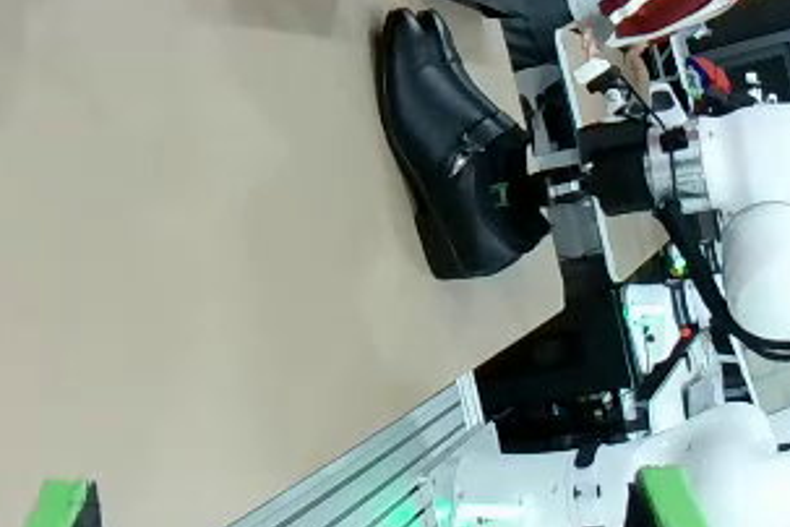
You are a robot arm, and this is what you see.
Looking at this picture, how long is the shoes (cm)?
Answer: 26.7
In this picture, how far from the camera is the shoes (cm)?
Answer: 88.1
